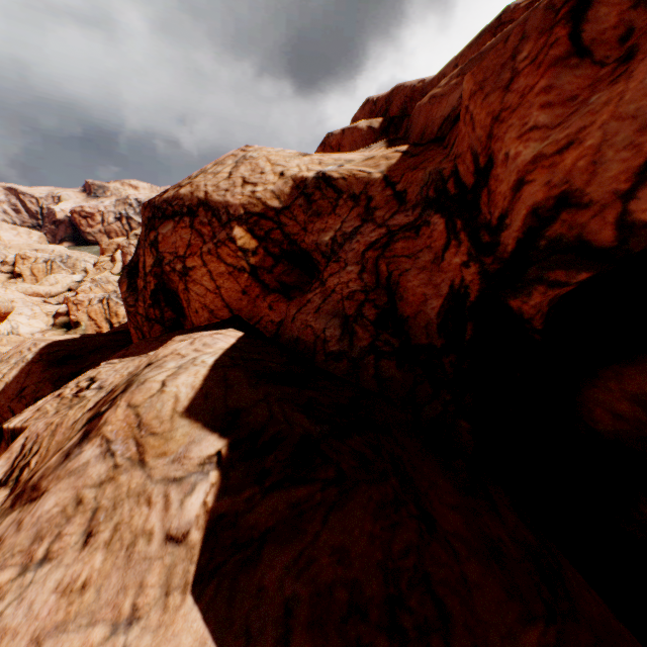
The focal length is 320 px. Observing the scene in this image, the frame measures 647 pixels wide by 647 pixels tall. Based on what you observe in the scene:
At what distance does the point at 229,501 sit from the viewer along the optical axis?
4.67m

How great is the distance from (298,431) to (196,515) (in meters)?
1.87

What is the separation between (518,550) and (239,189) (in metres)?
11.5

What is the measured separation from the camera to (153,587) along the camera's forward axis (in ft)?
13.3

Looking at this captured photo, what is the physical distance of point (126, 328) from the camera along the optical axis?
2283cm

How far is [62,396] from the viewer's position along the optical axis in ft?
31.2

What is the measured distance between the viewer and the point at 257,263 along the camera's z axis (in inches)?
419

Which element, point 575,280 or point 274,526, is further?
point 575,280

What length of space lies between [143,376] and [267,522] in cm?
473

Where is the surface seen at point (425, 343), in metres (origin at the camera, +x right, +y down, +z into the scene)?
(2.47, 0.48, 7.86)

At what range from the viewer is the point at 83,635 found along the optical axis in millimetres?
3799

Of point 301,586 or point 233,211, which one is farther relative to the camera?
point 233,211

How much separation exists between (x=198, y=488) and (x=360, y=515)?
96.7 inches

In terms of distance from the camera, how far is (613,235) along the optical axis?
475 centimetres

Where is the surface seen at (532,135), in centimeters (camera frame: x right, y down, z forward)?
(332, -299, 515)

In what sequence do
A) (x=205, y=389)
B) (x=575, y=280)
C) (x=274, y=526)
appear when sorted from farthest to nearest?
(x=205, y=389), (x=575, y=280), (x=274, y=526)

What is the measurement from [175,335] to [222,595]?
9672 mm

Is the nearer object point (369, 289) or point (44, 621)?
point (44, 621)

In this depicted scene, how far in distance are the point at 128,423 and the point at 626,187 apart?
9126 millimetres

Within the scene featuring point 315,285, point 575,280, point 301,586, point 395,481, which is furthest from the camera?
point 315,285

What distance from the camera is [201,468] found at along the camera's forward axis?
5164mm

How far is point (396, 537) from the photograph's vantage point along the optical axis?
4.14 metres

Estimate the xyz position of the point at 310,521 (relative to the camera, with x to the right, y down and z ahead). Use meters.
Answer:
(-0.17, 2.68, 4.38)
